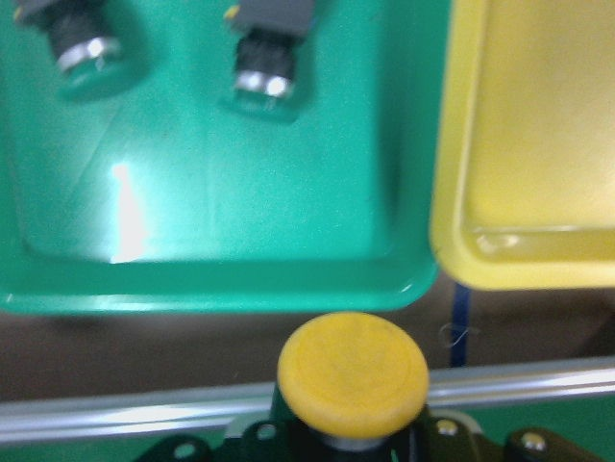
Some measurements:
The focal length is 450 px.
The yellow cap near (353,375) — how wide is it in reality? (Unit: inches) Around 1.6 inches
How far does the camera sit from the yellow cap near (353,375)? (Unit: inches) Around 4.6 inches
